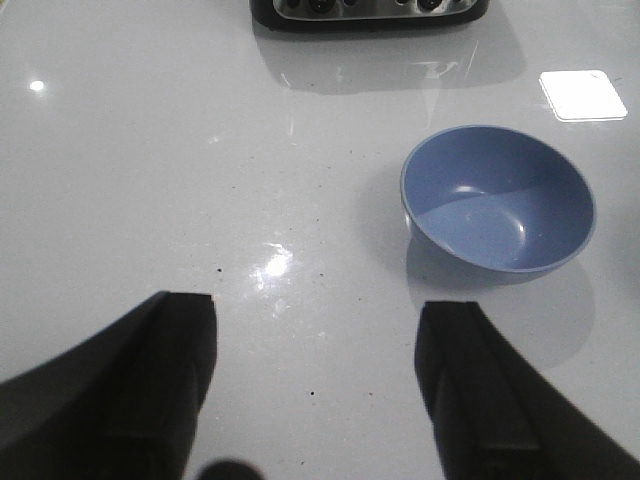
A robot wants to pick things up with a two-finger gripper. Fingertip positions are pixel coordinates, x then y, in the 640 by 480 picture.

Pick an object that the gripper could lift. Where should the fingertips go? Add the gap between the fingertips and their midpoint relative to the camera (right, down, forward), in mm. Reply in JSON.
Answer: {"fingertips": [[511, 216], [611, 231]], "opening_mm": 71, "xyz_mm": [178, 4, 367]}

